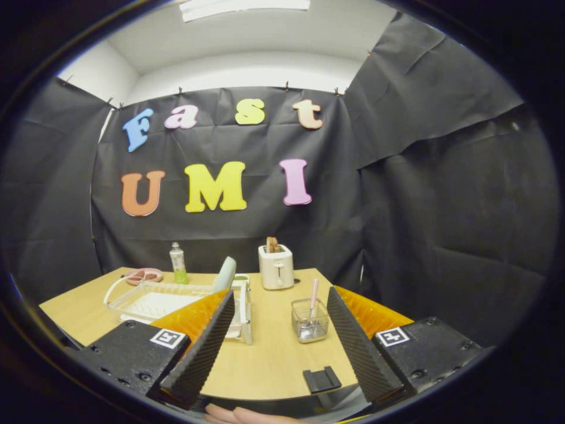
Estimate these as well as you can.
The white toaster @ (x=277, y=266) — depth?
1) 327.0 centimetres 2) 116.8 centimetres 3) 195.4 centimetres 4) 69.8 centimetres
4
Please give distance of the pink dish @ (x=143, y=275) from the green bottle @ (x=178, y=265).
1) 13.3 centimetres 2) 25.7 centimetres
2
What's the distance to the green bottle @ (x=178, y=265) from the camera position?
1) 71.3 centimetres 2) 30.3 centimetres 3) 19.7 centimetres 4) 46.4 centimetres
1
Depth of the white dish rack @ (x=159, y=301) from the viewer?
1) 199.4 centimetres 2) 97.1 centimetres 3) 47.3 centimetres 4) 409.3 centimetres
3
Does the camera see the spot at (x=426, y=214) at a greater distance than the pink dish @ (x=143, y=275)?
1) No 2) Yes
1
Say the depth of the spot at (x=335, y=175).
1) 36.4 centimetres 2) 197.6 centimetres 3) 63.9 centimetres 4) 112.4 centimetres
4
